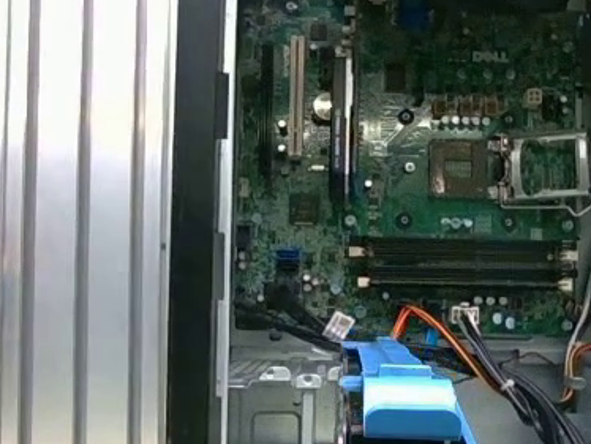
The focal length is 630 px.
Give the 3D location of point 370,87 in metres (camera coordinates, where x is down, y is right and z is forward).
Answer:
(-0.096, 0.055, 0.460)

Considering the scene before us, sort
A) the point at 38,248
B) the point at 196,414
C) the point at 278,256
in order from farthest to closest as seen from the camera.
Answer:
1. the point at 38,248
2. the point at 278,256
3. the point at 196,414

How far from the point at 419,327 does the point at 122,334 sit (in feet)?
0.71

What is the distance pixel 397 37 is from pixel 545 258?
19.2 cm

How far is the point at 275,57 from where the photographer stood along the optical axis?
1.521 feet

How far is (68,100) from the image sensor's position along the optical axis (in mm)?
492

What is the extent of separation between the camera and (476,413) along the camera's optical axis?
1.449 feet

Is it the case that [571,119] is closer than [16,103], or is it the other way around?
[571,119]

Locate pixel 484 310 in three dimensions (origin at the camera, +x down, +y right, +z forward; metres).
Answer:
(0.062, 0.133, 0.429)

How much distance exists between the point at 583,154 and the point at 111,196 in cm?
34.0

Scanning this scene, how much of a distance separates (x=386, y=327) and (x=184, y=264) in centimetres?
18.9

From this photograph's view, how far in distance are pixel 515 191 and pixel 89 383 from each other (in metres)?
0.34

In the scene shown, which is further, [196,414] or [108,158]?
[108,158]

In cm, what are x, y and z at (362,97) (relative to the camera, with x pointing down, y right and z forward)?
(-8.9, 4.9, 46.0)

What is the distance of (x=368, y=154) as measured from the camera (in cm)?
45.4

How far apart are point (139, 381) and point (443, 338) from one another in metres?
0.22

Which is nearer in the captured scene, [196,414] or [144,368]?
[196,414]

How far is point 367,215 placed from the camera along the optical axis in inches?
17.60

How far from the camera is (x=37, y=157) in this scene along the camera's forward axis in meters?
0.49

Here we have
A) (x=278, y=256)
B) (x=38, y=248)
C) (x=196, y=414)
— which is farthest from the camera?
(x=38, y=248)

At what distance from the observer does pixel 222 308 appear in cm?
29.5

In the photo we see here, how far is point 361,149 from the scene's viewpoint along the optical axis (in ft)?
1.49

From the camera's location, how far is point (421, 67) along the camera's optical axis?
0.46 m
